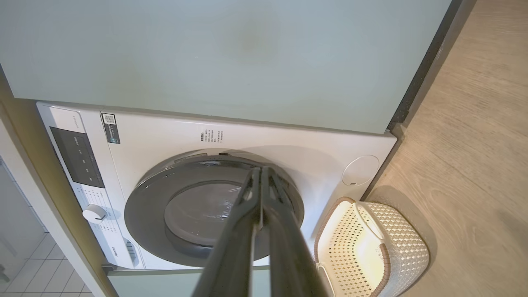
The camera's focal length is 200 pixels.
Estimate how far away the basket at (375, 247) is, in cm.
56.4
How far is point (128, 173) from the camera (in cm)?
46.1
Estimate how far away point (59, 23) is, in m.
0.291
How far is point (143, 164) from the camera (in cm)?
45.5
